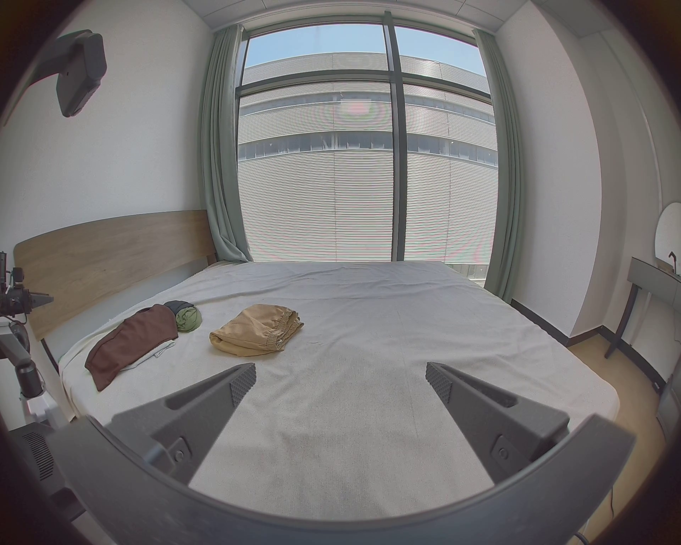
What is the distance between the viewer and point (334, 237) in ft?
4.953

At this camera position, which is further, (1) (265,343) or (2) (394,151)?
(2) (394,151)

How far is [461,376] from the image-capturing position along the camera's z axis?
0.223ft

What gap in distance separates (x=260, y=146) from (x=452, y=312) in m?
1.783

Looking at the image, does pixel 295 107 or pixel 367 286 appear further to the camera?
pixel 295 107

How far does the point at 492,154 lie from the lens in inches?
45.54

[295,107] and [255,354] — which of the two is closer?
[255,354]

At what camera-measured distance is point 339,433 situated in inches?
10.62

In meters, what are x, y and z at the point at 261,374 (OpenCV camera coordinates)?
(-0.196, 0.255, 0.405)

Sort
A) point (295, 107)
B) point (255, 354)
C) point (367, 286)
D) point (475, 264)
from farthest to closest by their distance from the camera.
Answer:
1. point (475, 264)
2. point (295, 107)
3. point (367, 286)
4. point (255, 354)

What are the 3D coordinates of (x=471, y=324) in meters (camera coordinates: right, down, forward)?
(0.473, 0.187, 0.562)

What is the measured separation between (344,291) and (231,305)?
0.528m

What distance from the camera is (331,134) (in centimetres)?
128.2

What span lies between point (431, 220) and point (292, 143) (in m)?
1.312

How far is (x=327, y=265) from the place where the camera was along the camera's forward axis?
1.350m

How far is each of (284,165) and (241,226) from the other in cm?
62.0

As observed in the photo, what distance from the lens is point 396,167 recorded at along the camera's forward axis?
1.294 m

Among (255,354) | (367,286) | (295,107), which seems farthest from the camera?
(295,107)

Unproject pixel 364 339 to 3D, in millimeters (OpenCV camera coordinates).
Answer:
(76, 201, 538)

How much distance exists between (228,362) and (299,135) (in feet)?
5.320

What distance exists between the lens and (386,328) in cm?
58.8

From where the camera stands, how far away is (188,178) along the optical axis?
1.122m

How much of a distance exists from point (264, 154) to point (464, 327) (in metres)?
1.764
